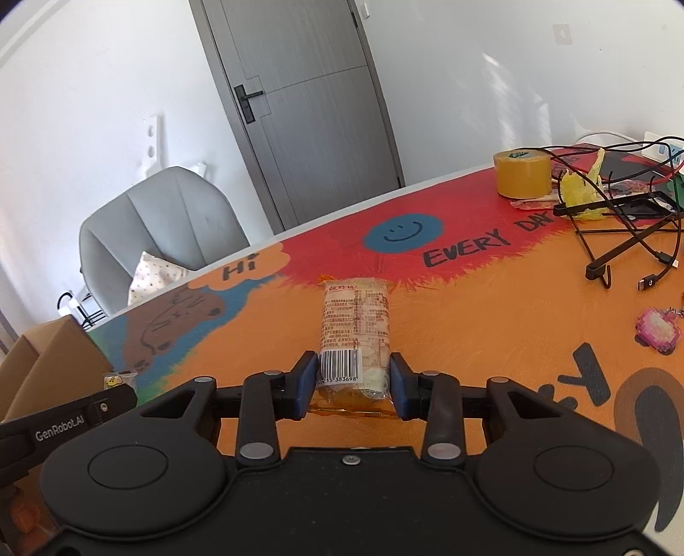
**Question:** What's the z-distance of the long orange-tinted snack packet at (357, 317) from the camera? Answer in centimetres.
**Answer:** 15.0 cm.

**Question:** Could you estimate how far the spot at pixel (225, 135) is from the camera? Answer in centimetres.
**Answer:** 152.0 cm.

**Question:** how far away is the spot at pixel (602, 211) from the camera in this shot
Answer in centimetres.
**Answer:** 27.3 cm.

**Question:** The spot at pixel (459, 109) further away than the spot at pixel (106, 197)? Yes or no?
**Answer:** No.

